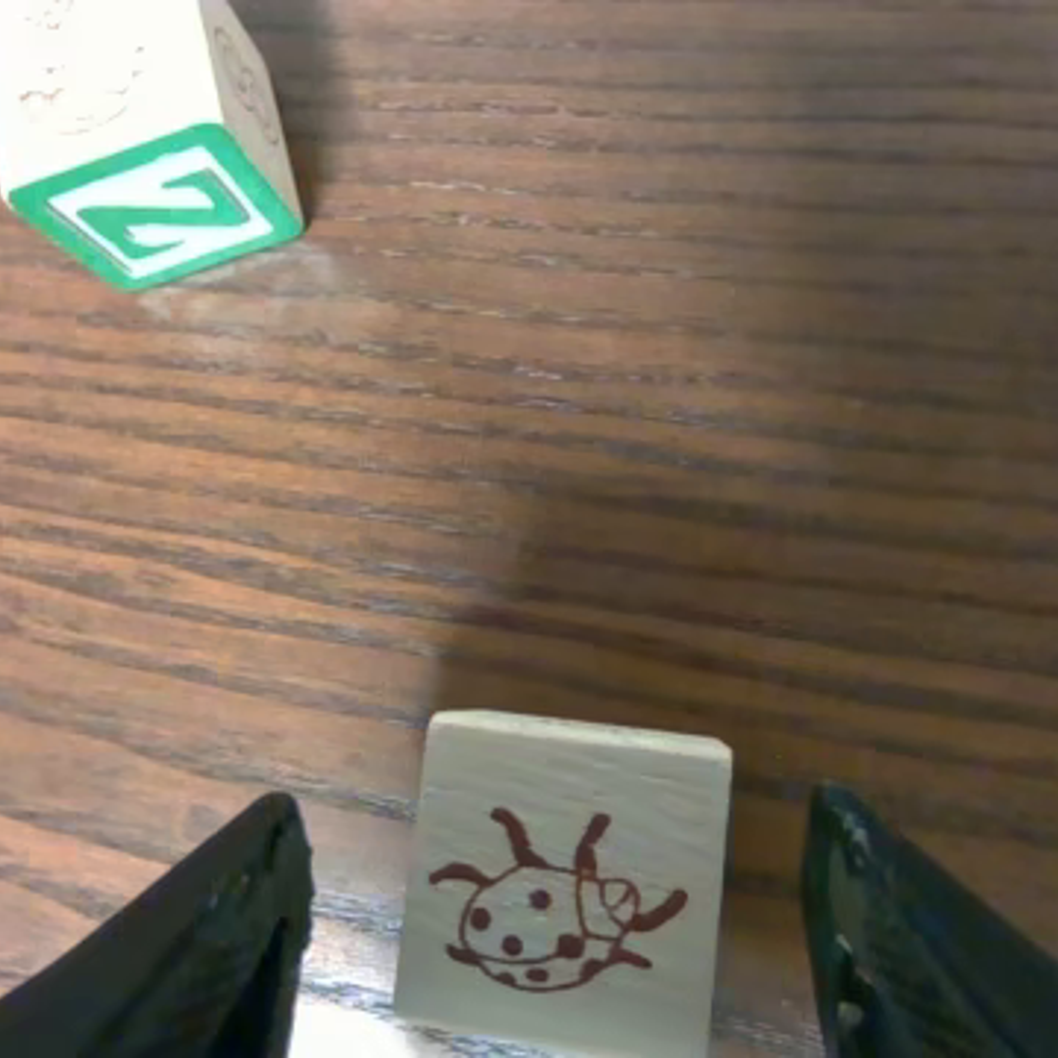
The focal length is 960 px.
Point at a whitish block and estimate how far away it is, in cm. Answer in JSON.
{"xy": [562, 912], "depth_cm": 9.0}
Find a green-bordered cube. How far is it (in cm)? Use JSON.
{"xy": [139, 142], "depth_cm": 11.4}
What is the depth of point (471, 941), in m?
0.090
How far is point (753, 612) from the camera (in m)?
0.125
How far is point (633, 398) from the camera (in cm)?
13.2
